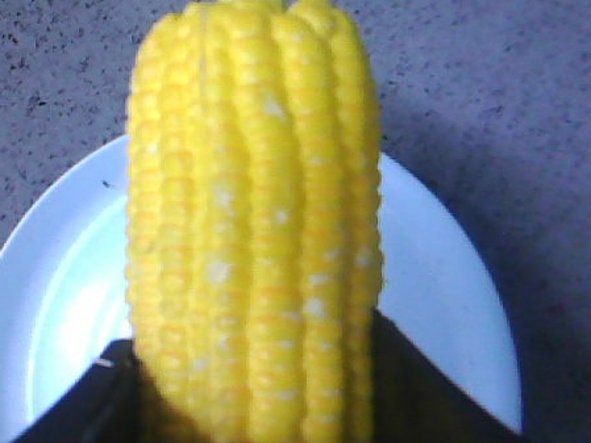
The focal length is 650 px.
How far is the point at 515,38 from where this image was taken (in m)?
0.249

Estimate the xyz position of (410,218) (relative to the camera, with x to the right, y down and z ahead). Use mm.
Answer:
(38, -1, 222)

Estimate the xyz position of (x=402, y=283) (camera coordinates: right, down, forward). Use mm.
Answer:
(36, 21, 225)

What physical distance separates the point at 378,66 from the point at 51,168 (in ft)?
0.448

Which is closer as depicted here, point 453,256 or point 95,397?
point 95,397

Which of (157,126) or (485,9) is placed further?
(485,9)

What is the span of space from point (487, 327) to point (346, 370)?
4.68 inches

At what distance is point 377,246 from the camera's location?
10.8 cm

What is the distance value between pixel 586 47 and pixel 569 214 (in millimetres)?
63

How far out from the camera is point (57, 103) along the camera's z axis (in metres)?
0.264

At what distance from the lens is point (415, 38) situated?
253 millimetres

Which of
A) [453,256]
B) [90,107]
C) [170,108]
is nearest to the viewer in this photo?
[170,108]

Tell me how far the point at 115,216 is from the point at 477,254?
131 mm

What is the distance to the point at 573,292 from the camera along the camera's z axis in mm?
226

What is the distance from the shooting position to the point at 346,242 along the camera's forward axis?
0.101 m

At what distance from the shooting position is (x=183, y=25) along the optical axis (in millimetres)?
108

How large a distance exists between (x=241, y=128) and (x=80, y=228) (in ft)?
0.536

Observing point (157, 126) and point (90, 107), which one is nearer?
point (157, 126)

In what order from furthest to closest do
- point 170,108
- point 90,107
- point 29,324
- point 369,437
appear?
point 90,107 → point 29,324 → point 170,108 → point 369,437

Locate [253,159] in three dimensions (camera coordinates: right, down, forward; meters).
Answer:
(-0.006, -0.009, 0.097)

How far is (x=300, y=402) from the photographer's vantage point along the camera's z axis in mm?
93

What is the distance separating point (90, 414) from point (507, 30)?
22.1 centimetres

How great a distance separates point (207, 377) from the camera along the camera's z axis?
0.305 ft
